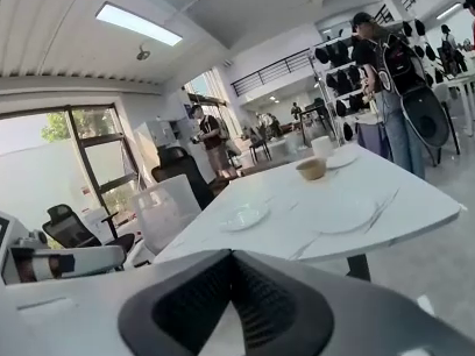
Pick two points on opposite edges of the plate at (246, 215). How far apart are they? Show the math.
Physical size ≈ 15.1 cm
Opposite edges: (221, 228), (265, 206)
Size in pixels = sqrt((265 - 221)^2 + (228 - 206)^2) = 49 px
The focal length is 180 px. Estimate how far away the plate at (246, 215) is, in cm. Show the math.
Distance = focal length * physical size / size in pixels = 180 * 15.1 / 49 = 55.5 cm
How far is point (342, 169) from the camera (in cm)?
55.2
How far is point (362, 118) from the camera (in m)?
1.930
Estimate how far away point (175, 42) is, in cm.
208.2
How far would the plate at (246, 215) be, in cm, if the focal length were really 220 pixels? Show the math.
Distance = focal length * physical size / size in pixels = 220 * 15.1 / 49 = 67.8 cm
